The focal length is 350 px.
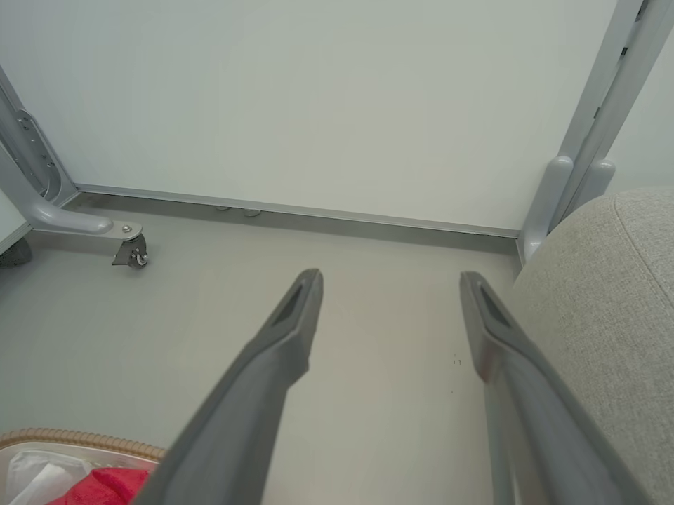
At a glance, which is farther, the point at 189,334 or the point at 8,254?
the point at 8,254

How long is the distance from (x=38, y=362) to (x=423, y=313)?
2.105 ft

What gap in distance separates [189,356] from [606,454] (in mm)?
608

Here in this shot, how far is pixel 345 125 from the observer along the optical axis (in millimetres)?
583

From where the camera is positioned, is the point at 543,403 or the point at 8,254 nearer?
the point at 543,403

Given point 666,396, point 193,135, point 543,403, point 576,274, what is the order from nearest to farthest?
point 543,403
point 666,396
point 576,274
point 193,135

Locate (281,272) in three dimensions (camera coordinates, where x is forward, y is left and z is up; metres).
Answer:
(0.699, 0.109, -0.039)

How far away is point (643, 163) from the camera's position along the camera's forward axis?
0.495 m

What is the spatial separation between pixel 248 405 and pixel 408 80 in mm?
545

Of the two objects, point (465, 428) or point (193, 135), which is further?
point (193, 135)

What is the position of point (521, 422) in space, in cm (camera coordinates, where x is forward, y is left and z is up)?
(5.9, -3.5, -3.3)

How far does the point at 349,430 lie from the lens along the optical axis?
0.458 meters

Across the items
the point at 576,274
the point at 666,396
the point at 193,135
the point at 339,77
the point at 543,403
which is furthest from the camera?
the point at 193,135

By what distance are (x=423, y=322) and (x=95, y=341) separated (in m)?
0.556

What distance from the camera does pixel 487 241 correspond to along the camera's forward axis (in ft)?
2.403

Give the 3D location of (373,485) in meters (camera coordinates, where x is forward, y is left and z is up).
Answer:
(0.403, -0.044, -0.293)

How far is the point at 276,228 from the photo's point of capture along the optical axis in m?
0.808

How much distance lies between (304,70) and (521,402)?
1.889 ft

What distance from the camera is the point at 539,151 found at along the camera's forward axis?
0.529 meters

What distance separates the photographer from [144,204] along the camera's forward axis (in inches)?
35.68

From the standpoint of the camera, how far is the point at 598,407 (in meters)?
0.197

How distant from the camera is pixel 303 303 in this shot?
0.310 ft

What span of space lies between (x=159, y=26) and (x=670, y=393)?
72.9cm
